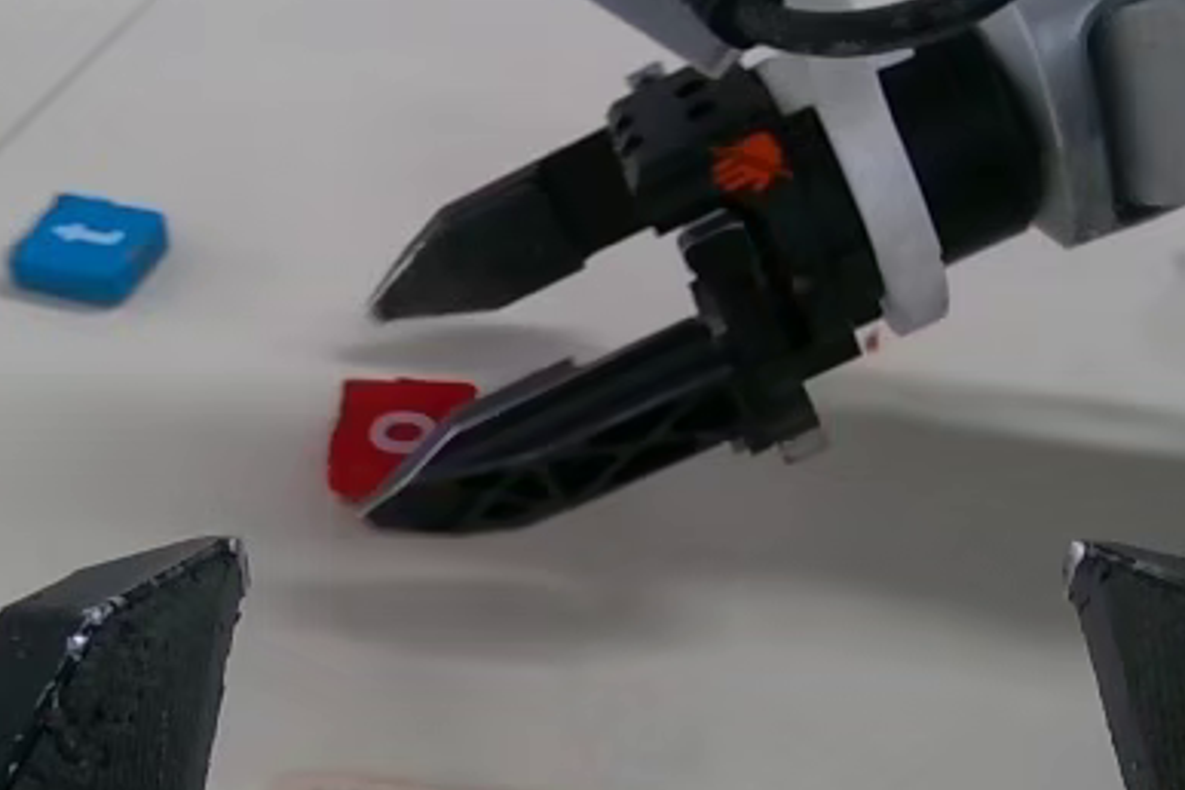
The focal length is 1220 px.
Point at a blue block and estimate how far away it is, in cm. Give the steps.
Pixel: (90, 252)
Edge pixels: (27, 237), (153, 262)
Size in the image = √((153 − 27)² + (262 − 237)²) = 128 px
Real size ≈ 3.2 cm
Distance = focal length × real size ÷ size in the image = 1220 × 3.2 ÷ 128 = 30.5 cm
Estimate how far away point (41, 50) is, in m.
0.388
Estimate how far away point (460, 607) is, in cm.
23.6
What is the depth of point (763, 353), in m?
0.213
